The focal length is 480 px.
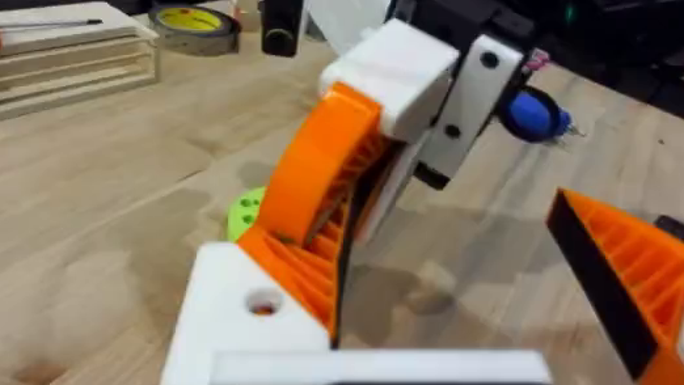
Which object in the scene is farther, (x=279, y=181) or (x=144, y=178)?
(x=144, y=178)

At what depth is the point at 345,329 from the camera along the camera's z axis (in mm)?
335

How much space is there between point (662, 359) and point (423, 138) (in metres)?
0.12

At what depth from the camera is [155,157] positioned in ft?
1.41

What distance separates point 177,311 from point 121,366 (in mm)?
48

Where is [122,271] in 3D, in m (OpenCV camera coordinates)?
(-0.152, 0.055, 0.328)

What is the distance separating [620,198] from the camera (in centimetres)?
56.9

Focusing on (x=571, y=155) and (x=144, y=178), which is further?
(x=571, y=155)

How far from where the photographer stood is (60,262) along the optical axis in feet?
1.05

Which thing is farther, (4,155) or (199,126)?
(199,126)

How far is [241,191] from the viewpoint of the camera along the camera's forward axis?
1.383ft

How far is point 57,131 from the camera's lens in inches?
16.81

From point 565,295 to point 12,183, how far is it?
0.46 metres

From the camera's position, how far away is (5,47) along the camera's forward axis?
420 millimetres

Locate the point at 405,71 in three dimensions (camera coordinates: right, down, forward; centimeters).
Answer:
(2.1, -4.1, 16.2)

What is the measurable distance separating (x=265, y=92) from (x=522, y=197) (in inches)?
12.50

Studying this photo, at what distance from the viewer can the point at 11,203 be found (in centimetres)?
35.1
